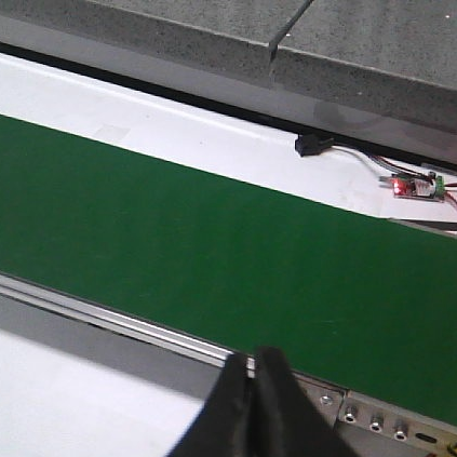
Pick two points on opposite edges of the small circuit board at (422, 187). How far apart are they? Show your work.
Physical span ≈ 5.0 cm
Edge pixels: (391, 187), (444, 187)
Span in pixels = 444 - 391 = 53 px
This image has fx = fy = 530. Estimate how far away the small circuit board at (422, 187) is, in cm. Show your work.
Depth = focal length * physical span / span in pixels = 530 * 5.0 / 53 = 50.0 cm
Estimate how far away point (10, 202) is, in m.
0.387
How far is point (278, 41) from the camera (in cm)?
53.1
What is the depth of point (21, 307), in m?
0.408
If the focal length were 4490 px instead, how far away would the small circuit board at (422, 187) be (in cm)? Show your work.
Depth = focal length * physical span / span in pixels = 4490 * 5.0 / 53 = 423.6 cm
